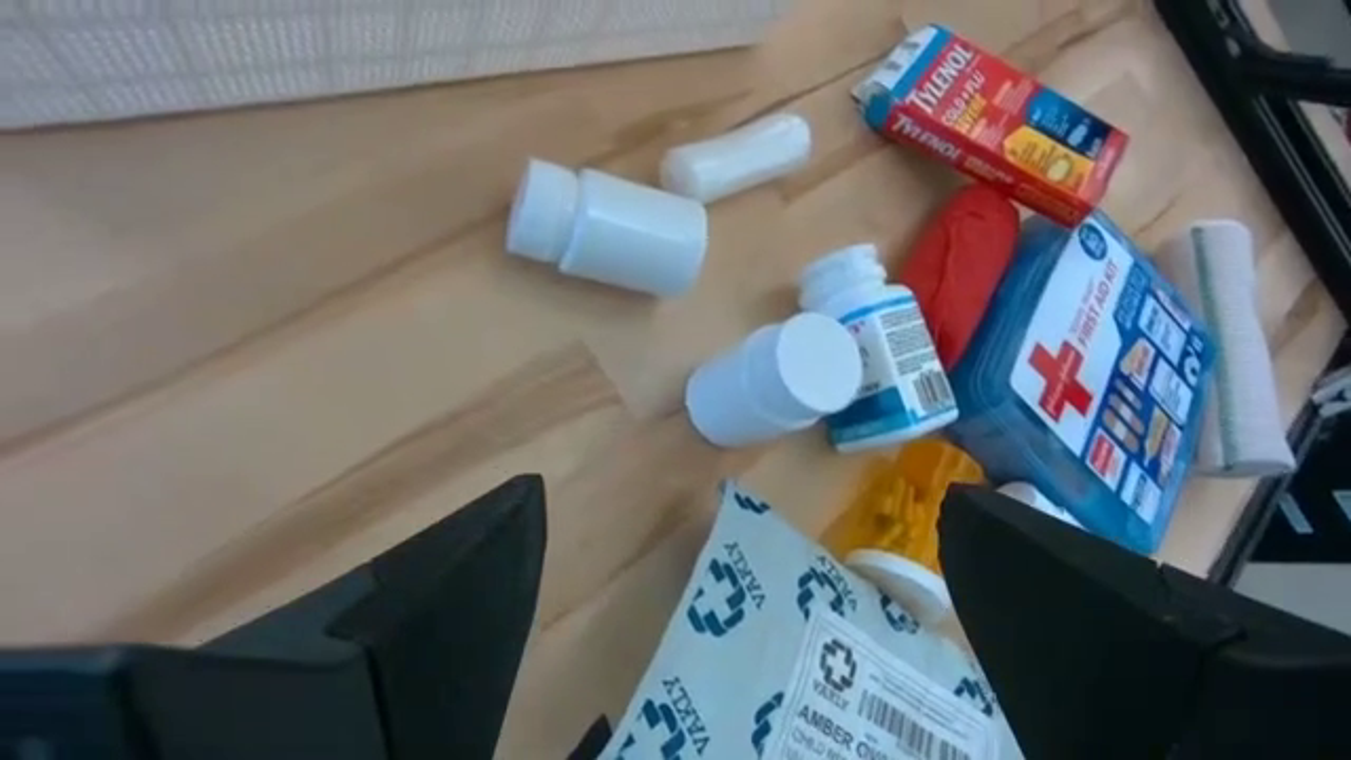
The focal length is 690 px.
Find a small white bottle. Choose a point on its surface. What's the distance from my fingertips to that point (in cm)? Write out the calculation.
Where the fingertips would meet: at (744, 509), depth: about 11.0 cm
Small white bottle: at (902, 408), depth: about 28.8 cm
Forward = object depth - fingertip depth = 28.8 - 11.0 = 17.8 cm
Right of the fingertips: about 8.3 cm
Down from the fingertips: about -1.1 cm
Distance = sqrt(forward^2 + right^2 + down^2) = sqrt(17.8^2 + 8.3^2 + (-1.1)^2) = 19.7 cm
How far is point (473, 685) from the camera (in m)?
0.08
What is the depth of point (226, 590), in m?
0.21
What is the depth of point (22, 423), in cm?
20.2
